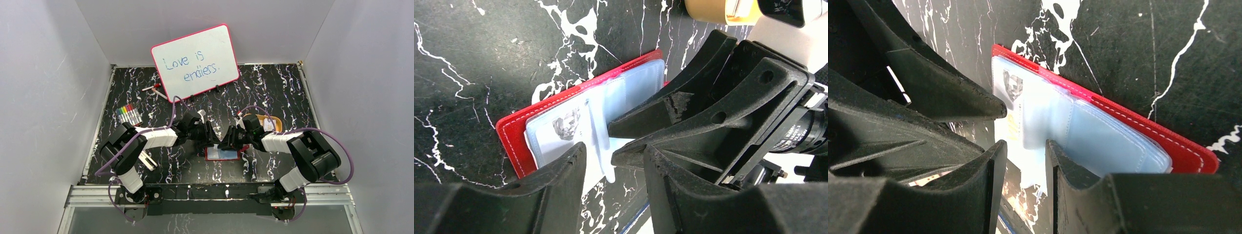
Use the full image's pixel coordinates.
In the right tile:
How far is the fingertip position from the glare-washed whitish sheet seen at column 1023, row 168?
The gap is 43 mm.
